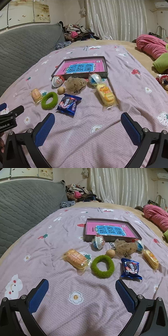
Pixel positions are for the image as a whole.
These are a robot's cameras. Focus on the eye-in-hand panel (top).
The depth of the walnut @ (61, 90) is 316 millimetres.
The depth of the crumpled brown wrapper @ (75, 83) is 289 millimetres.
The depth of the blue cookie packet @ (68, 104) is 237 millimetres.
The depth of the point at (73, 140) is 165 millimetres.
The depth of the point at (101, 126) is 186 millimetres.
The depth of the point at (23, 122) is 215 millimetres.
